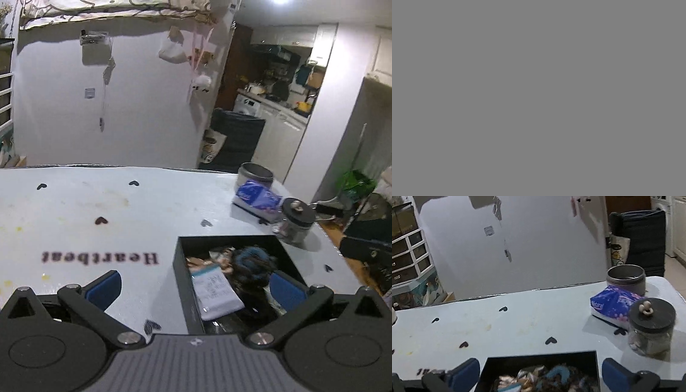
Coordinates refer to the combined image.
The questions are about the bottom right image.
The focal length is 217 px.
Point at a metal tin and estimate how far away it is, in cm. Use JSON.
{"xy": [625, 277], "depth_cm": 57.7}
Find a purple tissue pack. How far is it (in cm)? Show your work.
Position in the image: (614, 303)
Edges: (607, 322), (621, 288)
Apparent size = √((621 - 607)² + (322 - 288)²) = 37 px
True size ≈ 8.7 cm
Depth = focal length · true size / apparent size = 217 · 8.7 / 37 = 51.0 cm
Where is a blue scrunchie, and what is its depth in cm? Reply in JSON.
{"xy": [561, 373], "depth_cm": 33.2}
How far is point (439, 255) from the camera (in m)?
1.34
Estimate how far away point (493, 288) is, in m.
1.43
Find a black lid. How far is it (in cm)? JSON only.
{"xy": [651, 330], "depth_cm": 35.4}
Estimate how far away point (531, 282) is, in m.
1.38
